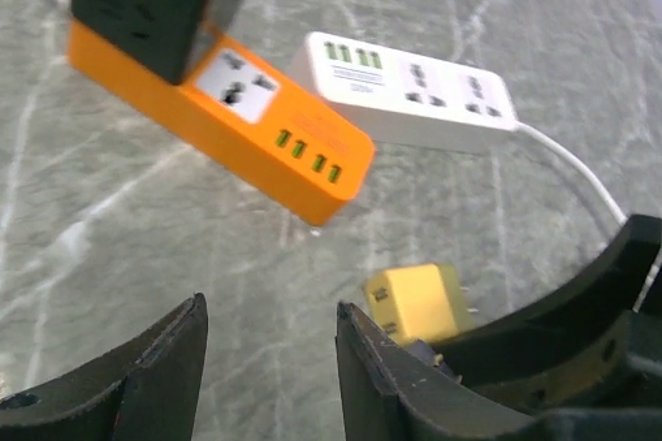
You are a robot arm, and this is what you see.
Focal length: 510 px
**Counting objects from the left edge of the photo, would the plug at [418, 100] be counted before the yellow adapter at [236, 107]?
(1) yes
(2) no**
(2)

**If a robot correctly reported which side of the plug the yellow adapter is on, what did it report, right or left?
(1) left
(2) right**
(1)

